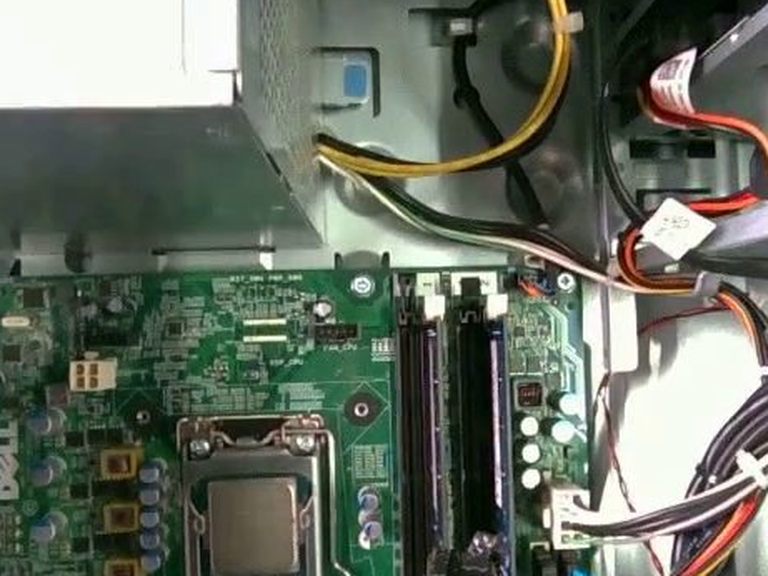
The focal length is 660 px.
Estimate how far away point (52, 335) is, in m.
0.226
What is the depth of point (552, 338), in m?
0.238
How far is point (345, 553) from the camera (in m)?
0.230
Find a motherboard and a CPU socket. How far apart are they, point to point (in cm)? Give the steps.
Motherboard: pixel (154, 471), depth ≈ 22.0 cm
CPU socket: pixel (254, 516), depth ≈ 22.4 cm
Gap across the image ≈ 3.6 cm
Depth gap = 22.4 − 22.0 = 0.4 cm
Total distance = √(gap across the image² + depth gap²) = √(3.6² + 0.4²) = 3.6 cm
